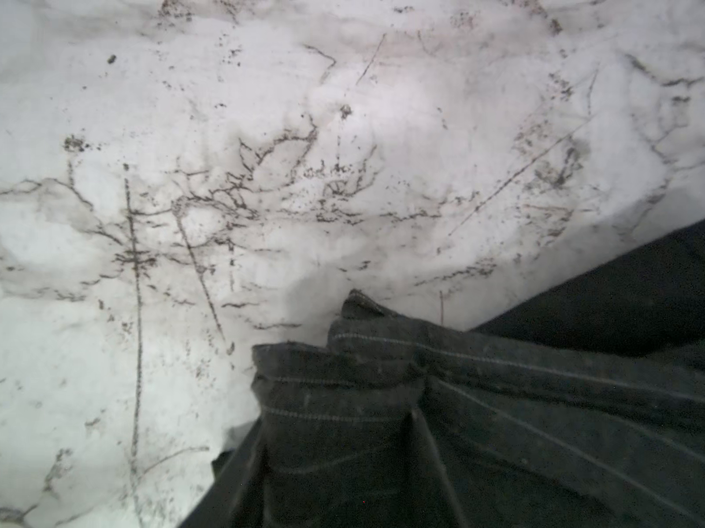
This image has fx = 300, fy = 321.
Report the depth value at pixel (359, 78).
Answer: 11.6 cm
Looking at this photo, what's the depth of pixel (156, 404)?
Answer: 10.1 cm
Estimate, in the real 3D scene, the distance from pixel (94, 282) to pixel (156, 404).
Answer: 4.6 cm
Checking: how far is pixel (94, 282) from my camera right now?
Answer: 10.3 cm
How far is pixel (109, 485) from me, looking through this camera?
Answer: 9.9 cm
How far from the camera would you say pixel (152, 137) is?
Answer: 10.8 cm
Distance of pixel (3, 299) from camera < 24 cm?
Answer: yes
